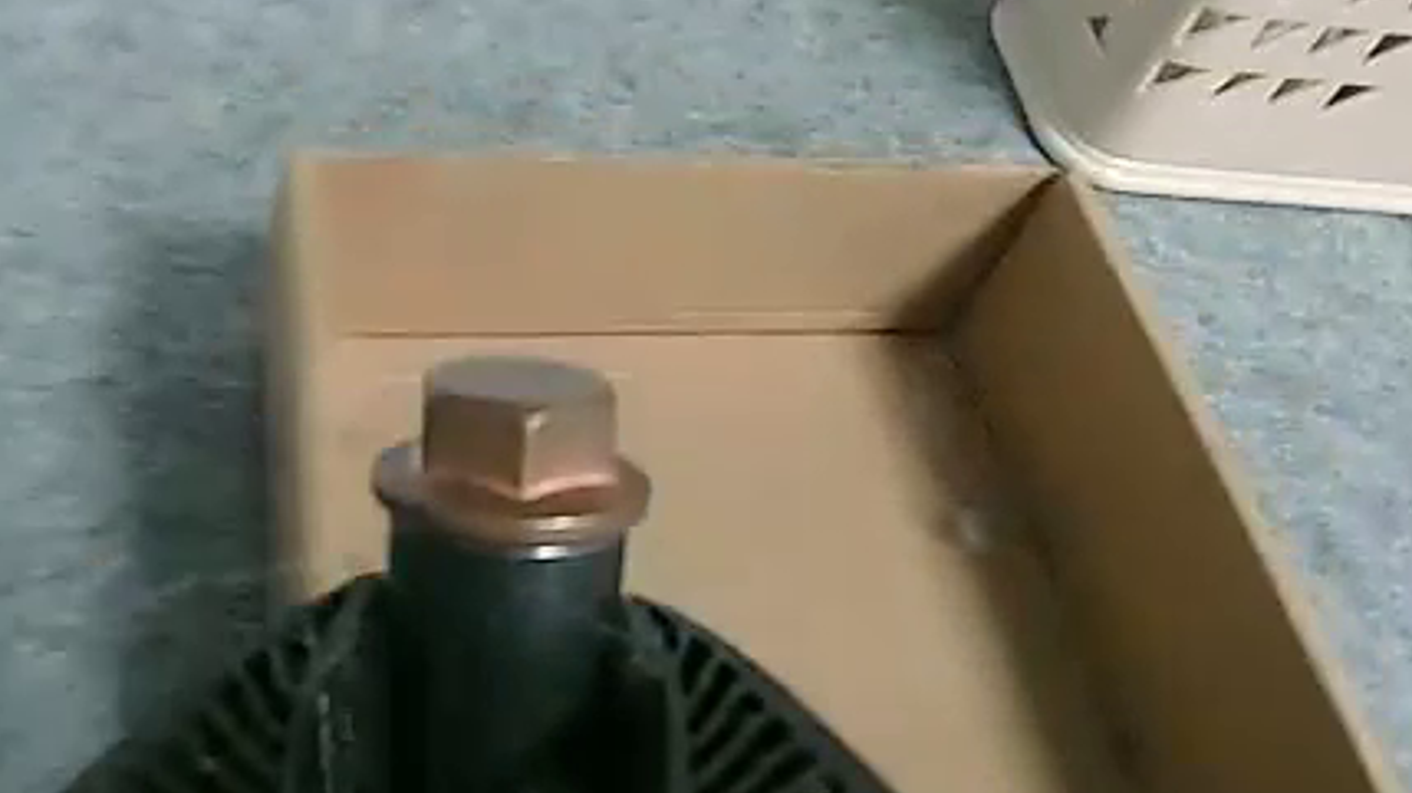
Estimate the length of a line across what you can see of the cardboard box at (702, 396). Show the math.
Physical size ≈ 19.2 cm
Endpoints: (296, 165), (1397, 792)
Size in the image = √((1397 − 296)² + (792 − 165)²) = 1267 px
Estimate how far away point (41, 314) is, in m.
0.276
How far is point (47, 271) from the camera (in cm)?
28.2
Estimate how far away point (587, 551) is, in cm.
11.3
